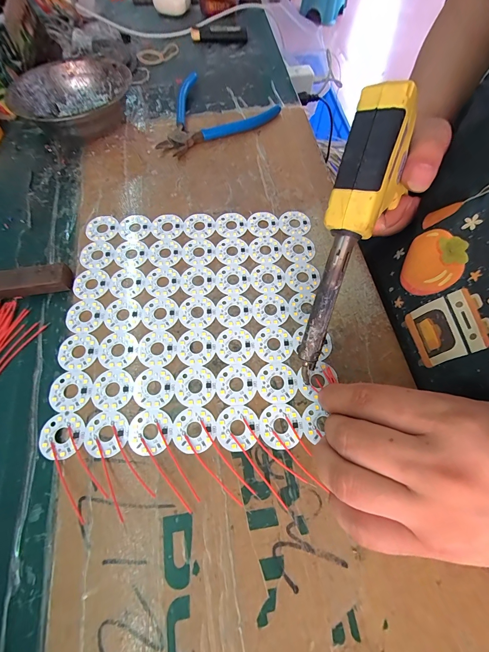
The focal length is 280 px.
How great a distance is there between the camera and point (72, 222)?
0.277 meters

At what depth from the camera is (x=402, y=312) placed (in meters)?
0.221

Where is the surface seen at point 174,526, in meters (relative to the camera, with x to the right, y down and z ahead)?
(-0.045, 0.126, 0.178)

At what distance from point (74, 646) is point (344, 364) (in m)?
0.235

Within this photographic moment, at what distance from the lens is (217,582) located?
0.167 m

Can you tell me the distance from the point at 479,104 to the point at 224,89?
11.78 inches

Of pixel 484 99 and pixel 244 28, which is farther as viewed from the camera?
pixel 244 28

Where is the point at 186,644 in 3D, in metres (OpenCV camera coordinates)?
(-0.032, 0.177, 0.157)

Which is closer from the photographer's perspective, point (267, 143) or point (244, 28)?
point (267, 143)

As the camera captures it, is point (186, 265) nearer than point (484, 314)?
No

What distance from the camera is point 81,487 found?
7.35 inches

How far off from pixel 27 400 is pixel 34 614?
0.129 meters

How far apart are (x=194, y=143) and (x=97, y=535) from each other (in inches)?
14.41

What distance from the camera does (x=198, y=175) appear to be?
301 millimetres

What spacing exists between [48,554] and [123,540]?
4.7cm

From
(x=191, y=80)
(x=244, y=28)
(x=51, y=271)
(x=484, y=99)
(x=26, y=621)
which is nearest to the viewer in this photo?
(x=26, y=621)

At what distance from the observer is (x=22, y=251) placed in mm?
265

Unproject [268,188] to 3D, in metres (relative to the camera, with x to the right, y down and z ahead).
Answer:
(0.025, -0.143, 0.294)

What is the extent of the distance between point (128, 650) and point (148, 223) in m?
0.302

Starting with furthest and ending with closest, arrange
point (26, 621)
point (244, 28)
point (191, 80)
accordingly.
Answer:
point (244, 28) > point (191, 80) > point (26, 621)

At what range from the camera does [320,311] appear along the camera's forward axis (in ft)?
0.598

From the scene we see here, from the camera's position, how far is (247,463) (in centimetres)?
19.2

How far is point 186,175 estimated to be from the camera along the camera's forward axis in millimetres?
299
